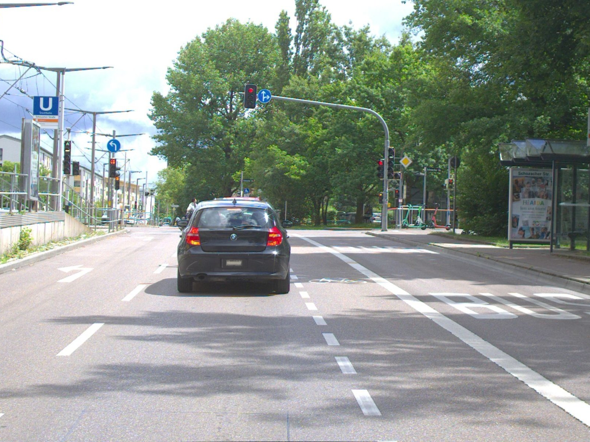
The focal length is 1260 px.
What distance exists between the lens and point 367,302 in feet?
58.7

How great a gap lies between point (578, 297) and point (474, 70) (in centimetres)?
2447

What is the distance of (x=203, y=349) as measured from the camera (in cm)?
1230

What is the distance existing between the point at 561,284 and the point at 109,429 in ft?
49.8

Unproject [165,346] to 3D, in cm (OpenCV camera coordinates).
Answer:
(-129, 124, 1262)

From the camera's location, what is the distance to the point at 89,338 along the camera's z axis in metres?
13.0

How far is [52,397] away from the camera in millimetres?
9366

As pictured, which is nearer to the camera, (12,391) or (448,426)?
(448,426)

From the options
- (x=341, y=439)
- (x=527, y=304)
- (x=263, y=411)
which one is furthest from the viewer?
(x=527, y=304)

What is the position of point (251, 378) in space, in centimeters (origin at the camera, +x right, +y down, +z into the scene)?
(-36, 129, 1044)

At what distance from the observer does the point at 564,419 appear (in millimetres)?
8748

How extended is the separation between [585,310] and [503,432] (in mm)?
9275

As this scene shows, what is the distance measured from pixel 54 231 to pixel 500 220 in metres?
19.5

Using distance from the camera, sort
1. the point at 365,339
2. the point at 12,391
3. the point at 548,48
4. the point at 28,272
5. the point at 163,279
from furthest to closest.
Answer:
the point at 548,48
the point at 28,272
the point at 163,279
the point at 365,339
the point at 12,391

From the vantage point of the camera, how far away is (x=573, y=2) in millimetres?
30189

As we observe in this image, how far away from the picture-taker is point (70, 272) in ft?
77.6

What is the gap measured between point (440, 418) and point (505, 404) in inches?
33.2

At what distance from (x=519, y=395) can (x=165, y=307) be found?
304 inches

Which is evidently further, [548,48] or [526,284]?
[548,48]

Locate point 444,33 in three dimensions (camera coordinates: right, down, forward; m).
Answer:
(4.75, -5.93, 40.22)

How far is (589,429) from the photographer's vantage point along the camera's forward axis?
8484 millimetres

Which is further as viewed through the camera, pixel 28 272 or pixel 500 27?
pixel 500 27

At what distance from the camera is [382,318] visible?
15.8 m
